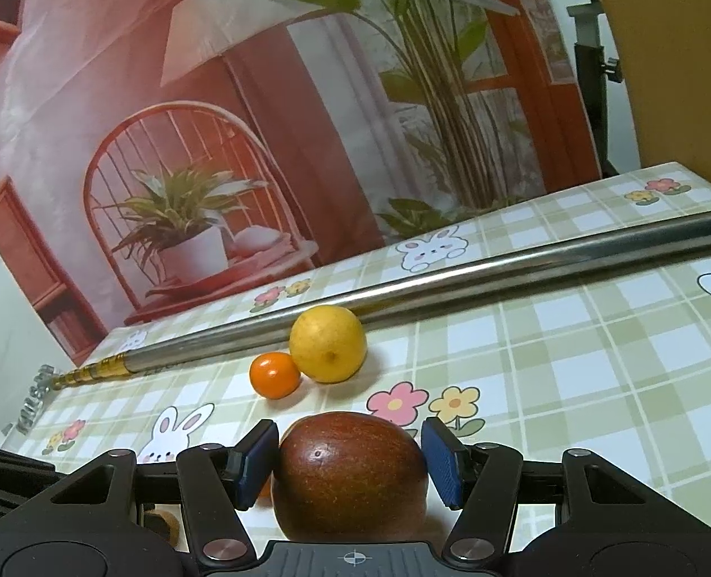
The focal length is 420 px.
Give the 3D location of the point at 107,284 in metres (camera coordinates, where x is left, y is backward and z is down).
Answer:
(0.578, -0.863, -0.021)

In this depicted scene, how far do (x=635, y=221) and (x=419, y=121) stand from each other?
0.411 m

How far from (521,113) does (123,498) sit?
729mm

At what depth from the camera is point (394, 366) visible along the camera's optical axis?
1.071ft

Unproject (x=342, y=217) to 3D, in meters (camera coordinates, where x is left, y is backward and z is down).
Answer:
(0.023, -0.765, -0.130)

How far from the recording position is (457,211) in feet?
2.412

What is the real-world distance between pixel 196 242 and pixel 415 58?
1.758 feet

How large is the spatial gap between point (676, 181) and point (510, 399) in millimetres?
372

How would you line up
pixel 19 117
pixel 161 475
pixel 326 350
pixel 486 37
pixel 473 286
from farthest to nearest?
pixel 19 117 → pixel 486 37 → pixel 473 286 → pixel 326 350 → pixel 161 475

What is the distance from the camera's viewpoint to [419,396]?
286 mm

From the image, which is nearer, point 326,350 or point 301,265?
point 326,350

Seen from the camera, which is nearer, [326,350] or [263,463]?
[263,463]

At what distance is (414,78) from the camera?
2.045 ft

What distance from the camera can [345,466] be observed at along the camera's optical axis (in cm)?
12.0

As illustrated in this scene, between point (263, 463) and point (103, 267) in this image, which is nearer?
point (263, 463)

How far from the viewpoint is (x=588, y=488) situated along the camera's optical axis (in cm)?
7.3

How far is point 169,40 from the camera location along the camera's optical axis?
598 mm

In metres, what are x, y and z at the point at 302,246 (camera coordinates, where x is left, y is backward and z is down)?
(0.101, -0.799, -0.080)

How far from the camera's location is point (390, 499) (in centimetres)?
11.7

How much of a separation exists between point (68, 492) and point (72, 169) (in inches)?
35.25

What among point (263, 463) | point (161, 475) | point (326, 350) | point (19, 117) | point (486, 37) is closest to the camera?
point (161, 475)

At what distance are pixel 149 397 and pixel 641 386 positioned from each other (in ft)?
1.586

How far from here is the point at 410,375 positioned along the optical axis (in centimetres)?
30.8
